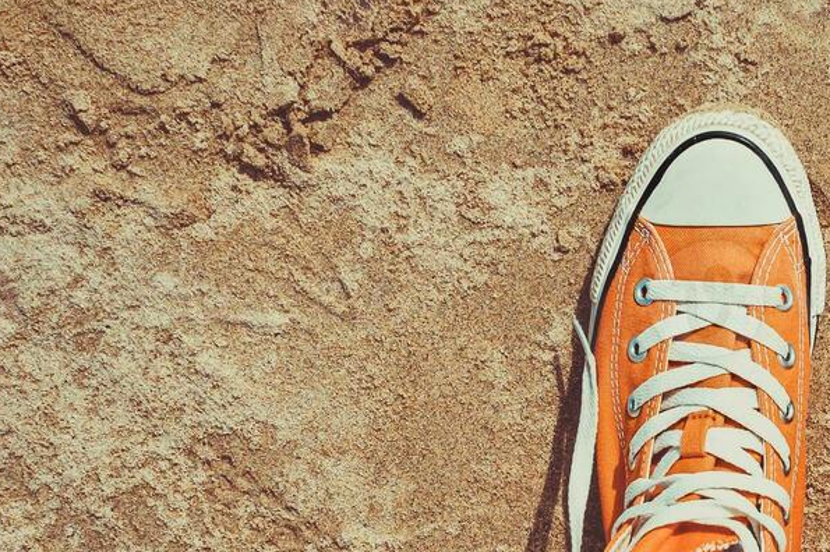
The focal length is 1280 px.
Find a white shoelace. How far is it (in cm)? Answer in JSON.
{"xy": [720, 442], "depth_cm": 57.4}
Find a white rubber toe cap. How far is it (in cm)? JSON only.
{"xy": [716, 187], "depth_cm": 56.8}
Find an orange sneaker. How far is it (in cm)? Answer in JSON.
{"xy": [703, 377], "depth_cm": 59.0}
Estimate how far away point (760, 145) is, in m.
0.562
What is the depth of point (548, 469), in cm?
57.7
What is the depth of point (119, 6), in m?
0.552
